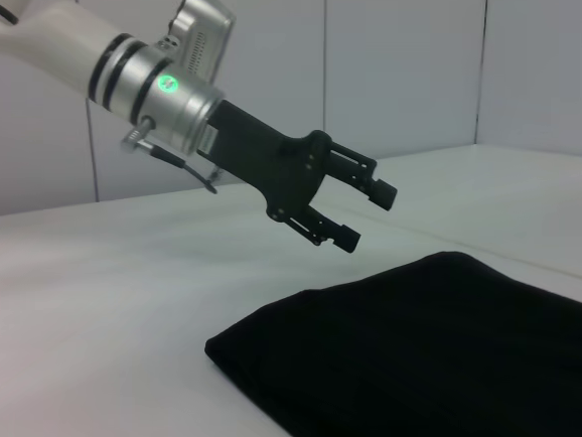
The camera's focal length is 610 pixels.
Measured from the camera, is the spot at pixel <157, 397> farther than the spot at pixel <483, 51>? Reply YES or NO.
NO

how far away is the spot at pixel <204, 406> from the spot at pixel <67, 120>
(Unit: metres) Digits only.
0.596

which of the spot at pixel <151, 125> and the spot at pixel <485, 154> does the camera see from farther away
spot at pixel <485, 154>

